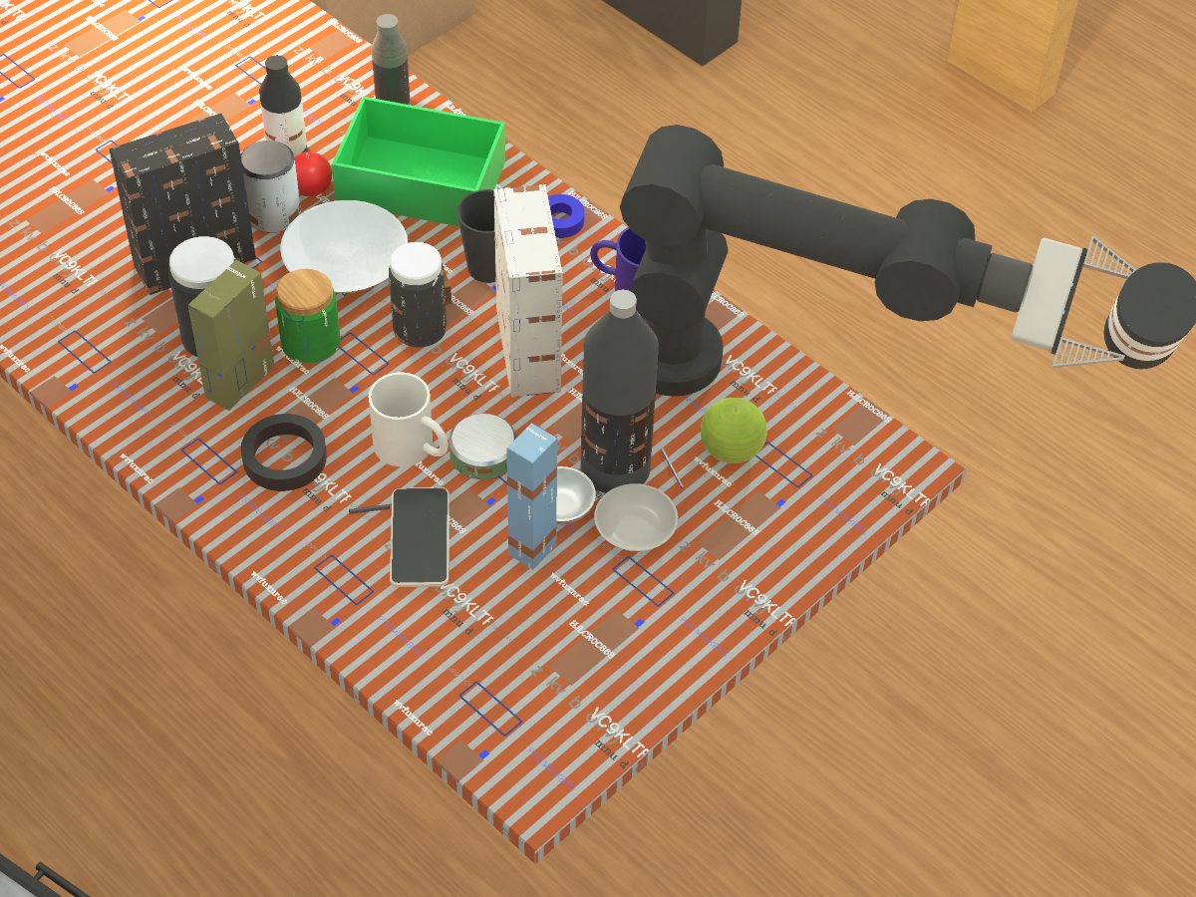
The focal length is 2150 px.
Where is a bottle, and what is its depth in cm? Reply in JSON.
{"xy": [618, 396], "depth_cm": 253.1}
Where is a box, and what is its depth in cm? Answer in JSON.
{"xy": [532, 495], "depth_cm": 248.9}
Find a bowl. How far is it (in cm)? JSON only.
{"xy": [636, 517], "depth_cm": 265.4}
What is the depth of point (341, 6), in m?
4.238
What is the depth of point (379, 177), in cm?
292.6
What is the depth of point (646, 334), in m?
2.500
